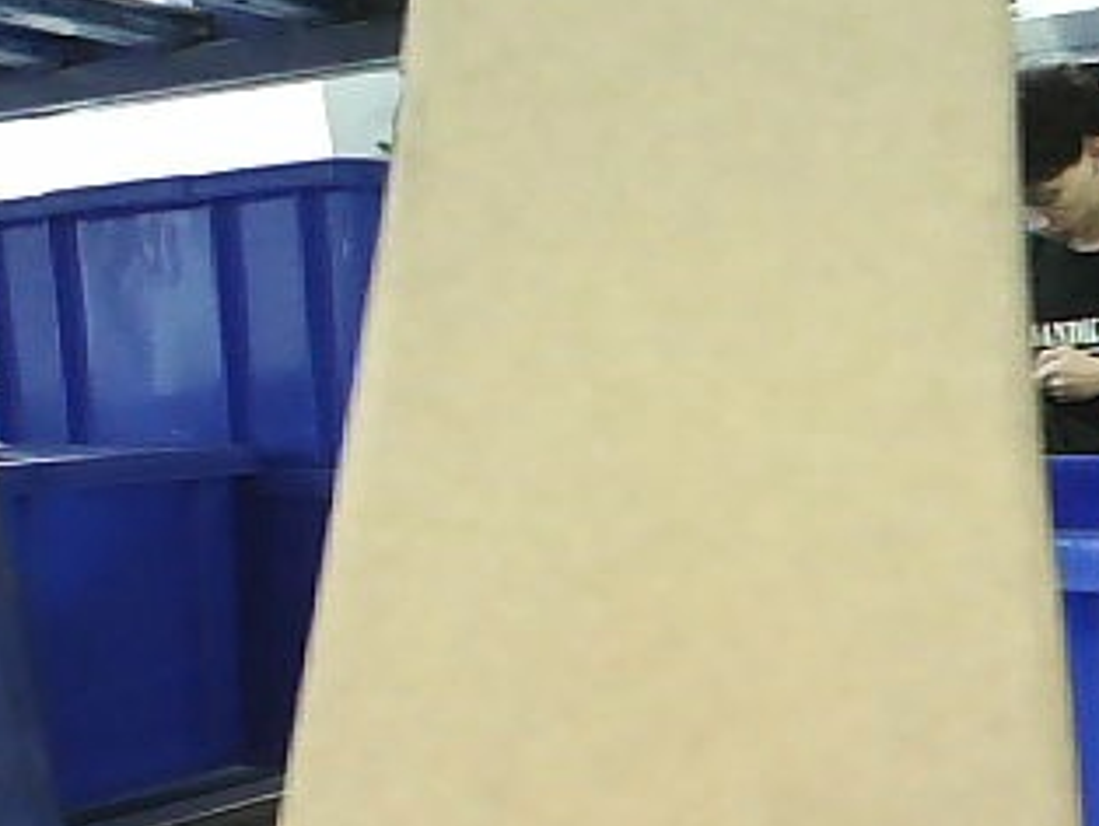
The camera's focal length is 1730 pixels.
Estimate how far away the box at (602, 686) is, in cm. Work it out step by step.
Physical size ≈ 4.1 cm
Endpoints: (306, 686), (1065, 686)
Apparent size = 1065 - 306 = 759 px
Distance = focal length · physical size / apparent size = 1730 · 4.1 / 759 = 9.3 cm
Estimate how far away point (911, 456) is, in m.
0.095
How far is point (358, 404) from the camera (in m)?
0.098
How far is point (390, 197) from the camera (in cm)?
10.1
